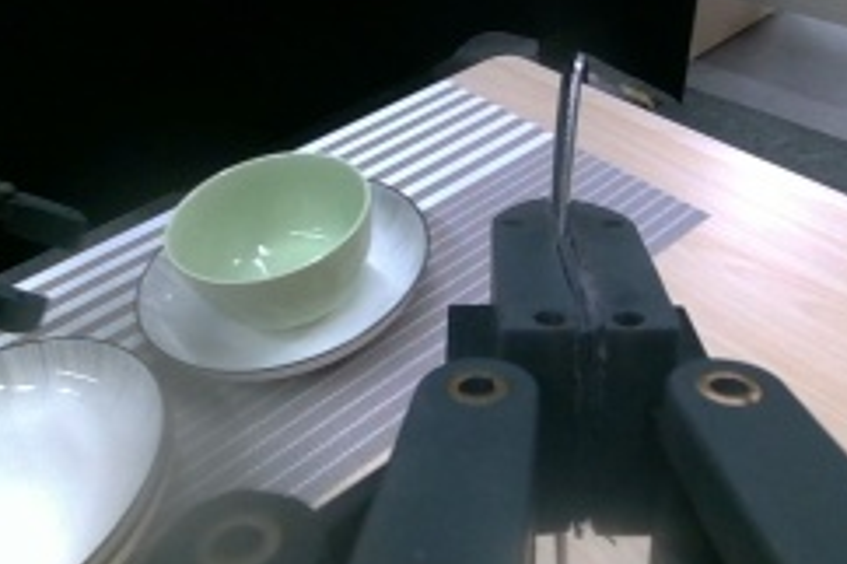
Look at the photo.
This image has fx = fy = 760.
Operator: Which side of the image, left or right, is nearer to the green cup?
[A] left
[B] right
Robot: A
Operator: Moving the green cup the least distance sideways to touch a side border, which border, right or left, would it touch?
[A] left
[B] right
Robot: A
